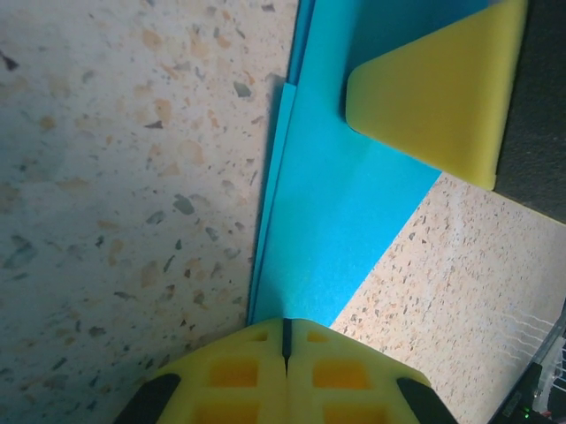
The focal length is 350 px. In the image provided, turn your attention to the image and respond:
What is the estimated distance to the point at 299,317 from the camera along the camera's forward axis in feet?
0.327

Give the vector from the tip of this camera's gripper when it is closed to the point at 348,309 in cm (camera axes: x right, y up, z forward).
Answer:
(2.1, 0.1, 2.4)

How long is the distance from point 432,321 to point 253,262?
0.127m

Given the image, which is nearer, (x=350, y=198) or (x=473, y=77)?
(x=473, y=77)

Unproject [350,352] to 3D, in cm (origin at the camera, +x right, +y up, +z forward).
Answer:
(1.4, -2.9, 7.1)

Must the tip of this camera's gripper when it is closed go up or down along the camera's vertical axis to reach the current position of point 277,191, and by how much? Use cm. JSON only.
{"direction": "up", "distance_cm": 3.9}

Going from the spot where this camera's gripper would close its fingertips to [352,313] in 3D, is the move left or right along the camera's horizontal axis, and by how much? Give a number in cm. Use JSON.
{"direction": "right", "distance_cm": 2.3}

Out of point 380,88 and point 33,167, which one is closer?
point 33,167

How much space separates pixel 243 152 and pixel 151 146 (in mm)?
20

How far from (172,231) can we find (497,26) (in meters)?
0.071

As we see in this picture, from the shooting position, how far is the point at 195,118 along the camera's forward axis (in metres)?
0.066

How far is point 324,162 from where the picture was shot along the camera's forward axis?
0.091 meters

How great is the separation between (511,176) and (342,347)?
0.159ft

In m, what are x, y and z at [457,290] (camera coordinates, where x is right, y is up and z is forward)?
(0.094, -0.042, 0.185)

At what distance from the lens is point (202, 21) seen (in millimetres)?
62

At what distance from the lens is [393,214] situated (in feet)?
0.397

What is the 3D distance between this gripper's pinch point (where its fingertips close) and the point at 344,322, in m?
0.031

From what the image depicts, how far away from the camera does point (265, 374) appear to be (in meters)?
0.064

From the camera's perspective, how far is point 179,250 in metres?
0.070

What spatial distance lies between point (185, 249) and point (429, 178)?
0.099 m

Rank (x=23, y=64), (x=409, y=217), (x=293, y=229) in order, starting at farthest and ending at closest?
(x=409, y=217) → (x=293, y=229) → (x=23, y=64)

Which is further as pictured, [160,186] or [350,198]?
[350,198]

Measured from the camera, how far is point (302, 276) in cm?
9.7

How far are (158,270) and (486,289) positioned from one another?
0.222 m

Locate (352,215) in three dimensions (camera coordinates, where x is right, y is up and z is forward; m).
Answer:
(0.021, -0.001, 0.105)

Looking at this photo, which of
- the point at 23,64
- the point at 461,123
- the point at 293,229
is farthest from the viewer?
the point at 293,229

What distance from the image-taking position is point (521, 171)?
0.066 m
